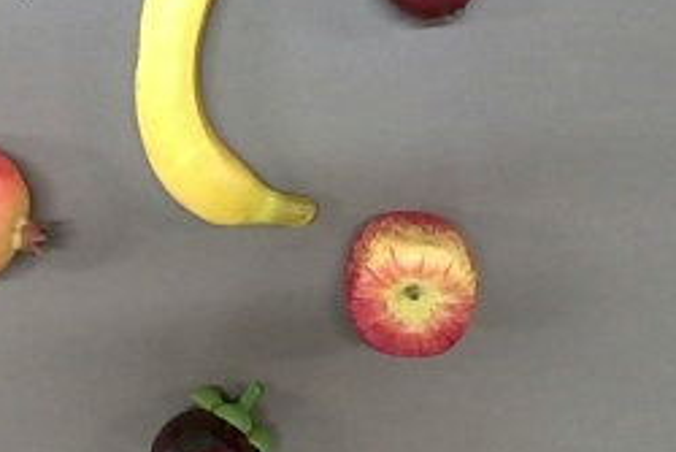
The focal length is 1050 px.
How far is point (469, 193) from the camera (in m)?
0.566
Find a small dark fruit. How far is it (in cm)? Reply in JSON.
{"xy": [212, 447], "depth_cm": 54.7}
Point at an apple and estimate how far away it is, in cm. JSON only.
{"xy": [409, 280], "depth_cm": 51.1}
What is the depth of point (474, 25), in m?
0.551
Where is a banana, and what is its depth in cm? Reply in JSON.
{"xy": [206, 177], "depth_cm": 53.7}
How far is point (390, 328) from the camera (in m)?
0.513
